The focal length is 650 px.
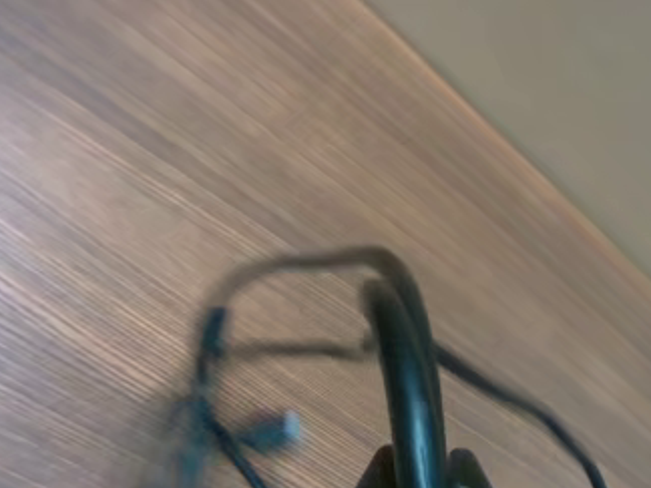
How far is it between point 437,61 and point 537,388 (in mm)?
302

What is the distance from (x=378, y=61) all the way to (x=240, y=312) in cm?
26.1

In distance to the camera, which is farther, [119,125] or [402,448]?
[119,125]

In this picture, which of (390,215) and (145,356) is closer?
(145,356)

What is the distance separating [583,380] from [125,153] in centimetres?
40.4

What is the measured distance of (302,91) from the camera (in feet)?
1.63

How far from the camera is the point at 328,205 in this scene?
47.0 cm

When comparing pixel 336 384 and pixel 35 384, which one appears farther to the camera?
pixel 336 384

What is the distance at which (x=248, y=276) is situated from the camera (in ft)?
1.38

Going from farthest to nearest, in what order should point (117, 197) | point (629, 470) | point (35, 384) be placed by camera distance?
1. point (629, 470)
2. point (117, 197)
3. point (35, 384)

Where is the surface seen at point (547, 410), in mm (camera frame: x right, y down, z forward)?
(180, 135, 505)

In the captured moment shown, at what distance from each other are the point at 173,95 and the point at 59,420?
0.690 ft

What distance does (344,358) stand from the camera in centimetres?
43.1

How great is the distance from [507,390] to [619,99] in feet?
0.87

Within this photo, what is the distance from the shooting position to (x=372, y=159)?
0.51m

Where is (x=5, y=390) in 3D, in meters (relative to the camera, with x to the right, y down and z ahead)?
(-0.150, 0.070, 0.336)

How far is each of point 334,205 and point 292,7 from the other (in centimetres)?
17.0

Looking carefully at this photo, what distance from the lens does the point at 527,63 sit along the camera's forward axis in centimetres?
54.5

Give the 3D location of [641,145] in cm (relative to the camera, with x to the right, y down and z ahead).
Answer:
(28.3, -8.9, 54.8)

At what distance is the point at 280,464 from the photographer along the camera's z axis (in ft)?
1.26

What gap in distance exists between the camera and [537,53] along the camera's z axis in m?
0.53

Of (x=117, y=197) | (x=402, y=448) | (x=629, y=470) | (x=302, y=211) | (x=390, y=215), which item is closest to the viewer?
(x=402, y=448)

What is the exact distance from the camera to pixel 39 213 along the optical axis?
1.225 ft
